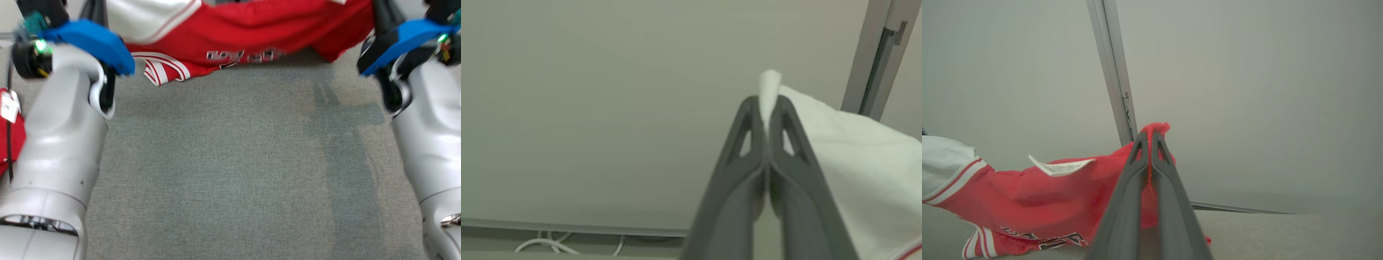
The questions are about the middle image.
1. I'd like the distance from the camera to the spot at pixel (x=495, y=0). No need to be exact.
52 cm.
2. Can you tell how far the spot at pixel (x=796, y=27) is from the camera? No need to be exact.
46 cm.
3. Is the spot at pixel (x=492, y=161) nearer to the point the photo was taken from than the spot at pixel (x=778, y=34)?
No.
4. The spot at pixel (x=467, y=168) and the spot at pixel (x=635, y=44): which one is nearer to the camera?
The spot at pixel (x=635, y=44).
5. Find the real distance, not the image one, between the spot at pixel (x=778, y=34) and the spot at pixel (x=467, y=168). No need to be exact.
57 cm.
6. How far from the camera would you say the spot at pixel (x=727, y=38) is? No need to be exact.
49 cm.
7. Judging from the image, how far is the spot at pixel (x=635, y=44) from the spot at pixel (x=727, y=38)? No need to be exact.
13 cm.
